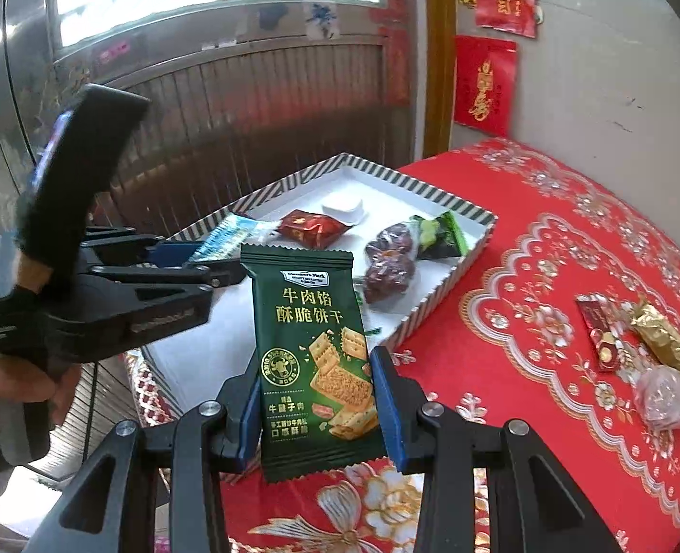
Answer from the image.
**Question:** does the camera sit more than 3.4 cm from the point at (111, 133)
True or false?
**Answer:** true

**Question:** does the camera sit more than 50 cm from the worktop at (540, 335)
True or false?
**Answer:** false

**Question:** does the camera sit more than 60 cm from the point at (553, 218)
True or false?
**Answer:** false

